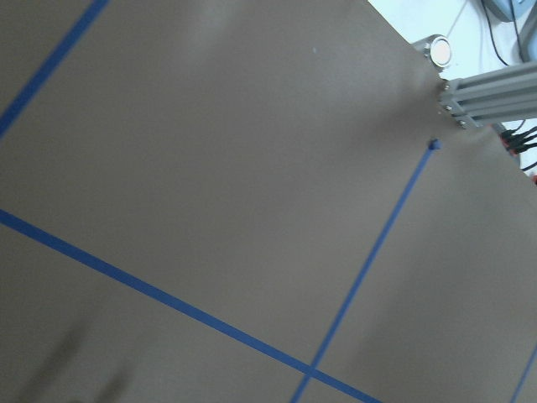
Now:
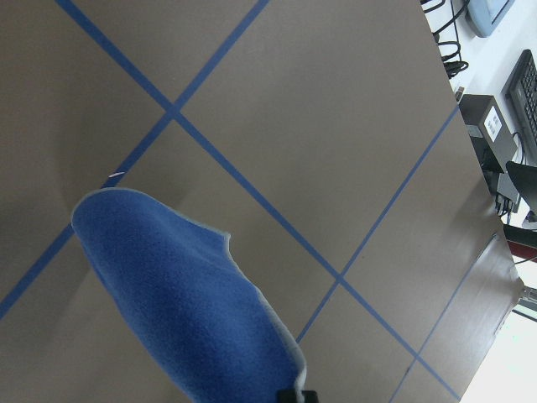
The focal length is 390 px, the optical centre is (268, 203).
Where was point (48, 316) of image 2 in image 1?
out of view
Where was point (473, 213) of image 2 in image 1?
out of view
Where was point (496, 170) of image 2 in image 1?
out of view
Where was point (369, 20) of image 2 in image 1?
[474, 215]
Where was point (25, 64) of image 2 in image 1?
[200, 387]
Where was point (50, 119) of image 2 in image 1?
out of view
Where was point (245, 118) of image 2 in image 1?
[374, 351]
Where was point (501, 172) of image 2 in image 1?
out of view
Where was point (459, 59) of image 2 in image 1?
out of view
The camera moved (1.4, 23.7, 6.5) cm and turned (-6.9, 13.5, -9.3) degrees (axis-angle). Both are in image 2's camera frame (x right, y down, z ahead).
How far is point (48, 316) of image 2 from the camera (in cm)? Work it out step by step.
Match in image 1: out of view, so can't triangulate
Depth by eye ≈ 38.8 cm
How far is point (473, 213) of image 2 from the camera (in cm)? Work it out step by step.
Match in image 1: out of view, so can't triangulate
Depth by eye ≈ 88.3 cm
